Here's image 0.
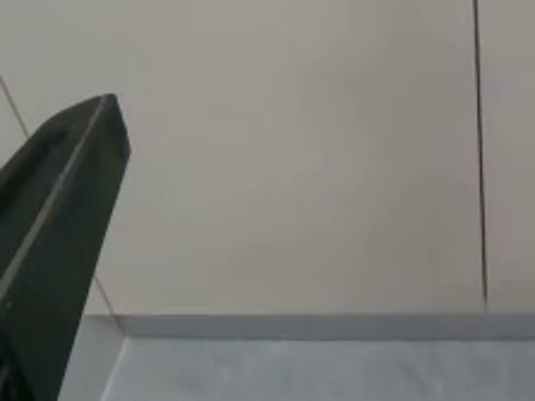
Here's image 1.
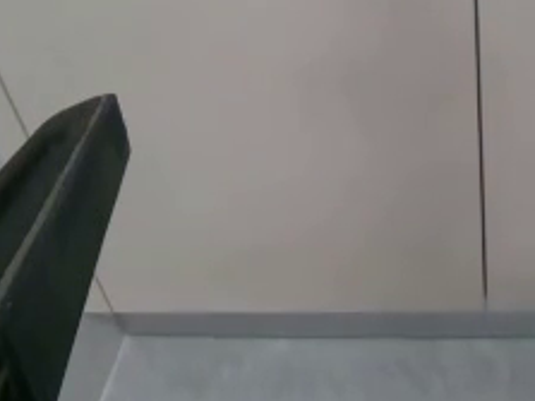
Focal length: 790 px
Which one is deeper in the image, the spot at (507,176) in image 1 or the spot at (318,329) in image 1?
Looks like the spot at (318,329) in image 1.

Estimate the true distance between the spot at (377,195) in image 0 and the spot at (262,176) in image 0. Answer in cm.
Straight line: 10.7 centimeters.

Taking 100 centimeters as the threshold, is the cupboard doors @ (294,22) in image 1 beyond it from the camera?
no

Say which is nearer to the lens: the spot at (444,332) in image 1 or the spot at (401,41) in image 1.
The spot at (401,41) in image 1, by the look of it.

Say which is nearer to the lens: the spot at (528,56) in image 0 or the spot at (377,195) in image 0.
I'd say the spot at (528,56) in image 0.

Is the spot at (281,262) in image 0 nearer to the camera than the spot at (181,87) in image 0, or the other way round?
The spot at (181,87) in image 0 sits closer.

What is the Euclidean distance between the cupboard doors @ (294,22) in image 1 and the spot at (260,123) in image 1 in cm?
approx 10.7 centimeters

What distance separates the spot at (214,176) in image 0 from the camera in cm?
Its depth is about 72.6 centimeters.

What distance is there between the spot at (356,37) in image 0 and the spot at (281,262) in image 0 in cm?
Close to 27.7 centimeters.

